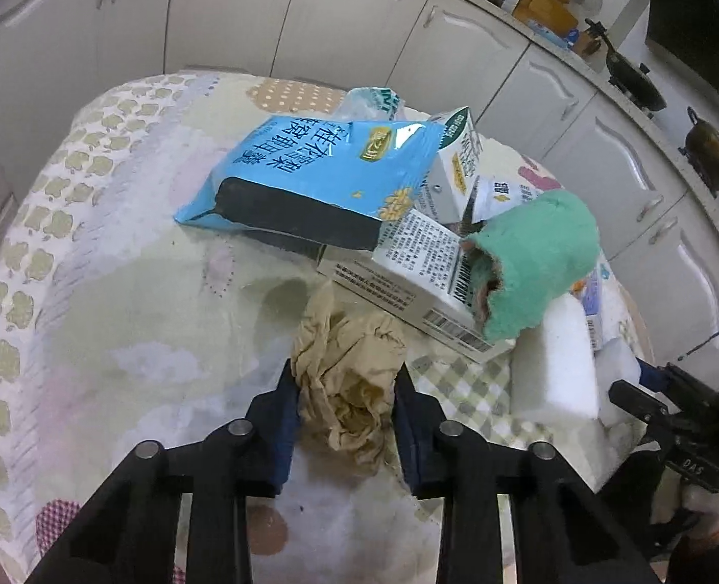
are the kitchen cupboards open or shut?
the cupboards are shut.

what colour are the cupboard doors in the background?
the cupboard doors are white.

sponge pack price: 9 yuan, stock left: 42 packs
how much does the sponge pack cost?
the sponge pack costs 9 yuan.

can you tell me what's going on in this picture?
a black gripper is at a crumpled piece of paper on a patterned tablecloth, with a pile of packets, boxes and other bits behind it in a kitchen.

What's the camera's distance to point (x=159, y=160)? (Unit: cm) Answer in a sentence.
From the viewpoint of this photo, point (x=159, y=160) is 15.8 cm away.

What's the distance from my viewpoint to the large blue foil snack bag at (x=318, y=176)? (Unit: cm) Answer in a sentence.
The large blue foil snack bag at (x=318, y=176) sits 11.5 cm from the camera.

